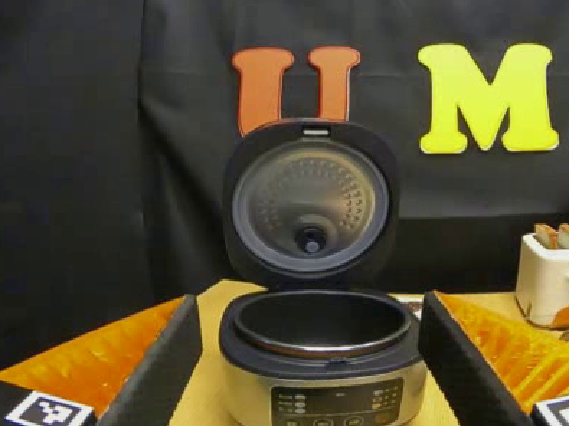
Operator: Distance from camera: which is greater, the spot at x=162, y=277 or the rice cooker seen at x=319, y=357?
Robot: The spot at x=162, y=277 is farther.
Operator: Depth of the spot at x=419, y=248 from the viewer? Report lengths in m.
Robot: Depth: 1.004 m.
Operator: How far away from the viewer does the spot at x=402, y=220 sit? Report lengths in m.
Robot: Its depth is about 1.004 m.
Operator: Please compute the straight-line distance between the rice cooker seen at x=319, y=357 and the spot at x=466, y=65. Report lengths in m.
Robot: That's roughly 0.829 m.
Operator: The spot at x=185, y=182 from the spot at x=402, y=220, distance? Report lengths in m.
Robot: They're about 0.537 m apart.
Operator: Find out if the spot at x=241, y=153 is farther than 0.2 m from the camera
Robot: yes
